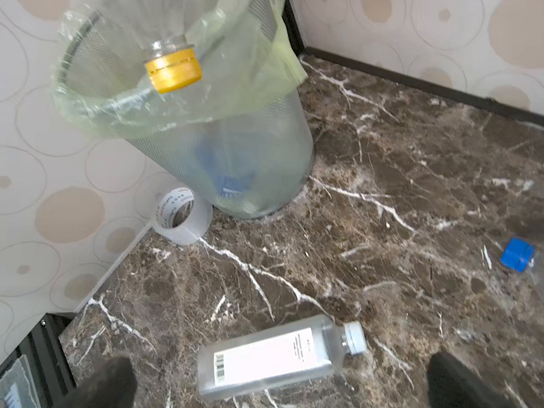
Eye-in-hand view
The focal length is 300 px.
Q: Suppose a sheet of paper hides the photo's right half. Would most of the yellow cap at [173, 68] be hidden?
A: No
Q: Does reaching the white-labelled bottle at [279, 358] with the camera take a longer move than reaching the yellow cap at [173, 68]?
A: Yes
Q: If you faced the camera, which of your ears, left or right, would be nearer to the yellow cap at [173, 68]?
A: Right
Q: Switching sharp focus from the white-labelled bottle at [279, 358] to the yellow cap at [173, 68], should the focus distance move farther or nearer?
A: Nearer
